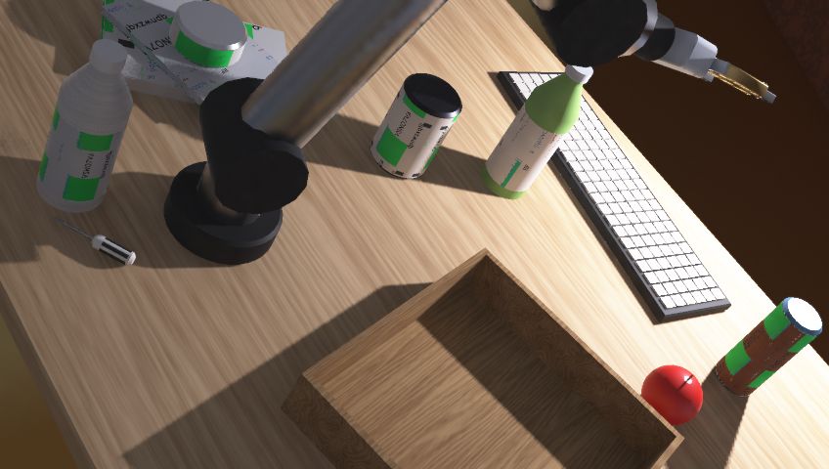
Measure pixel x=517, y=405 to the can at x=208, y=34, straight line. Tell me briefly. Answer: approx 53.3 cm
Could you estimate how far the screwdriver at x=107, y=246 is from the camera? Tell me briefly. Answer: The camera is 97.4 cm from the screwdriver at x=107, y=246.
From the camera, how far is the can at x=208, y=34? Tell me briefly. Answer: 116.6 cm.
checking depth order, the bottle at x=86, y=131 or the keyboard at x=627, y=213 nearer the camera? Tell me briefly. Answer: The bottle is in front.
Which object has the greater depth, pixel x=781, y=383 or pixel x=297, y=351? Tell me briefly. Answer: The farther one is pixel x=781, y=383.
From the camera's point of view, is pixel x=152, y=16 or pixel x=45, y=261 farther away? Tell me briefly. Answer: My answer is pixel x=152, y=16.
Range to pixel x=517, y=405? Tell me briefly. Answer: Around 107.5 cm.
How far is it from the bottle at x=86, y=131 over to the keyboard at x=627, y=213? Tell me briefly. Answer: Roughly 72.5 cm in a straight line.
